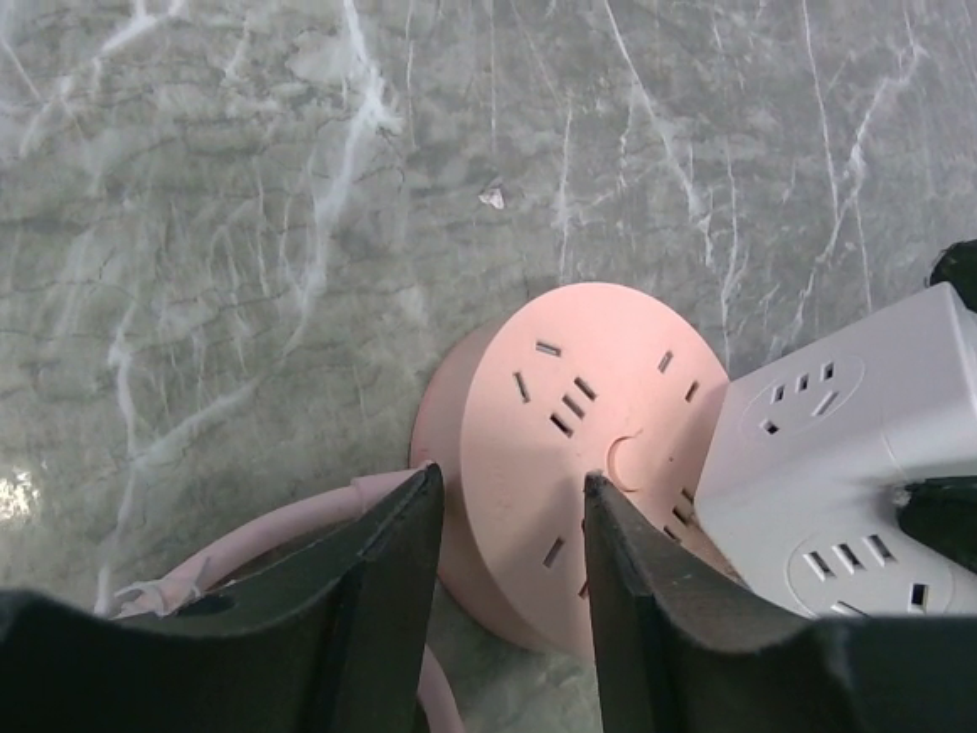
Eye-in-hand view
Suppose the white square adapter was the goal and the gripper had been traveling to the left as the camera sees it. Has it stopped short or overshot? Overshot
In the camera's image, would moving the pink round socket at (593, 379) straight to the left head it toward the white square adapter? No
